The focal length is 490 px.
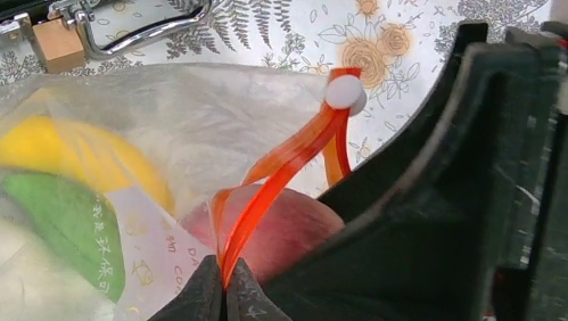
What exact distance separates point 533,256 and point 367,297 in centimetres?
4.7

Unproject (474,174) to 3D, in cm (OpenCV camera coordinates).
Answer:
(4.7, 0.4, 12.7)

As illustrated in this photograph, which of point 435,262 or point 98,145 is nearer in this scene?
point 435,262

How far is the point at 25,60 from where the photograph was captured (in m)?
0.322

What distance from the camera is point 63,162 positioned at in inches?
11.60

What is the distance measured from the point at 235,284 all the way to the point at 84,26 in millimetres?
262

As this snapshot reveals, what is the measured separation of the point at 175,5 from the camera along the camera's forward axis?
0.375 m

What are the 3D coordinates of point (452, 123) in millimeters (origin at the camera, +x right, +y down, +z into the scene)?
(39, -8, 119)

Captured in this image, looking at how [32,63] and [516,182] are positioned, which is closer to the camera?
[516,182]

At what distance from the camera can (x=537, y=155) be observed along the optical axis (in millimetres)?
116

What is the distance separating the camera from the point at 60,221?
0.289m

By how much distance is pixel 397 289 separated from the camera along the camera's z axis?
14.7cm

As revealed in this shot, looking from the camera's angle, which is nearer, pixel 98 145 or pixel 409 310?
pixel 409 310

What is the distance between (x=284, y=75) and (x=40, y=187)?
7.81 inches

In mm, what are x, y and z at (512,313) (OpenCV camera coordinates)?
(65, 44, 144)

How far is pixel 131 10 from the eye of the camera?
360 mm

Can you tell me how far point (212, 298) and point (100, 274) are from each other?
0.216 m

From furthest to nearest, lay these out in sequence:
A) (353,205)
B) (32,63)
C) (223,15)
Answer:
1. (223,15)
2. (32,63)
3. (353,205)

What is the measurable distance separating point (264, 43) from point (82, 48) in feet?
0.467

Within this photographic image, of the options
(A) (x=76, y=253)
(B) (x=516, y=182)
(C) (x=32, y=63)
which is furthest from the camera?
(C) (x=32, y=63)

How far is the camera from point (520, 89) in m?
0.111

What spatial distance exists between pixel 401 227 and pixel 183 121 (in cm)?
24.8

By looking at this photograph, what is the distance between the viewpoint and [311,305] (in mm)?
156
